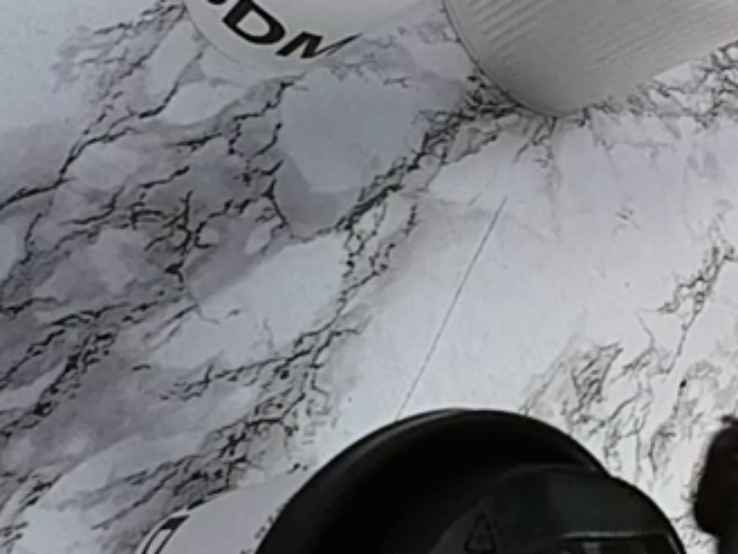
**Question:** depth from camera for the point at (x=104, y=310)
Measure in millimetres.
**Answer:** In camera coordinates, the point at (x=104, y=310) has a depth of 197mm.

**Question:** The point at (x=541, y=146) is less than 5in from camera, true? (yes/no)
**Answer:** No

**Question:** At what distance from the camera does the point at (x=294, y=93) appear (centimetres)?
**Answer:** The estimated depth of the point at (x=294, y=93) from the camera is 25.0cm.

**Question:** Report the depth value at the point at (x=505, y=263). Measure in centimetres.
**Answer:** From the lens, the point at (x=505, y=263) is about 28.9cm away.

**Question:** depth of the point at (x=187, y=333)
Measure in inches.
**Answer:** The point at (x=187, y=333) is at a depth of 8.2in.

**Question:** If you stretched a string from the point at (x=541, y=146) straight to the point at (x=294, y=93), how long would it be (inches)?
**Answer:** distance from the point at (x=541, y=146) to the point at (x=294, y=93) is roughly 4.8in

